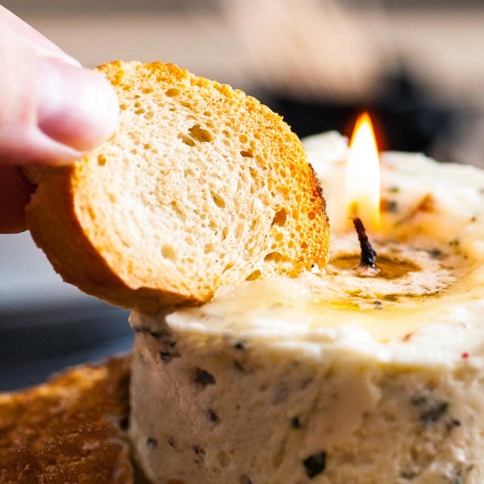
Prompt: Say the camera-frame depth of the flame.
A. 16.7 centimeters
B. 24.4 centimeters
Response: B

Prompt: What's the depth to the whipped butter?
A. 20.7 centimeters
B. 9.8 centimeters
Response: A

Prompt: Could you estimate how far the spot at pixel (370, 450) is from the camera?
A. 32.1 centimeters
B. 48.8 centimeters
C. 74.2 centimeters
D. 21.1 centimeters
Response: D

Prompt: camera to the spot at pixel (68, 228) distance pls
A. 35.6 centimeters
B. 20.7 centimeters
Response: B

